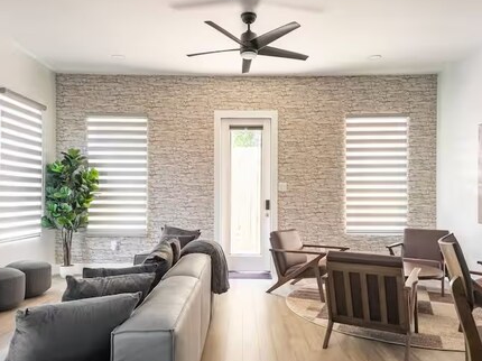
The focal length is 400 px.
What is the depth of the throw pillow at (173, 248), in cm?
315.2
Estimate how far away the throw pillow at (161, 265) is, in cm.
269.1
